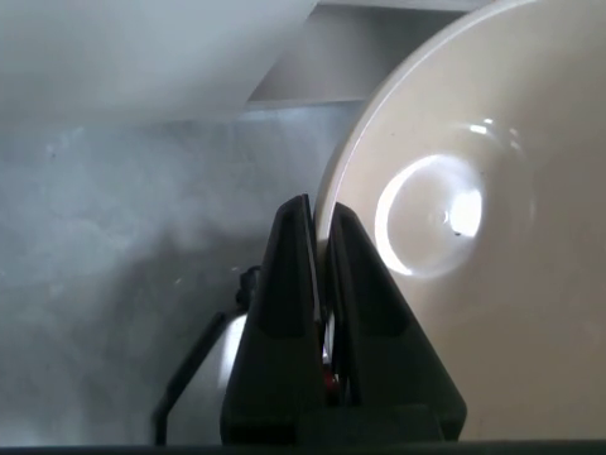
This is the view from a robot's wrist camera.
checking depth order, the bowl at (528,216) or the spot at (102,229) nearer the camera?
bowl at (528,216)
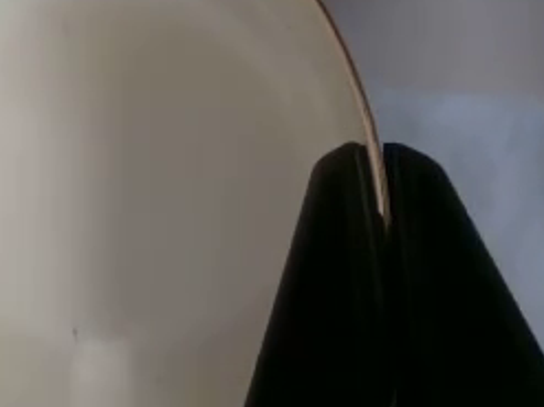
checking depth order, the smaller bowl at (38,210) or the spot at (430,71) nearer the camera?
smaller bowl at (38,210)
